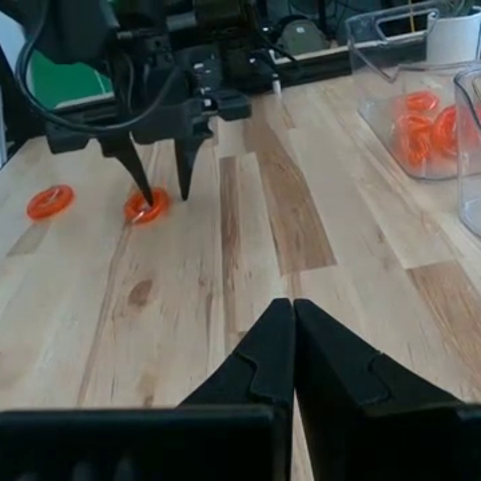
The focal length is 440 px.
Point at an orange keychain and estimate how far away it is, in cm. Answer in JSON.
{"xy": [51, 201], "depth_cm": 50.1}
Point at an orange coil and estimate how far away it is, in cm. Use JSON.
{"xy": [139, 213], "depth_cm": 43.8}
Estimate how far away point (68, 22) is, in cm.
28.4
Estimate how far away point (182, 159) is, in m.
0.415
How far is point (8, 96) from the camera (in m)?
0.688
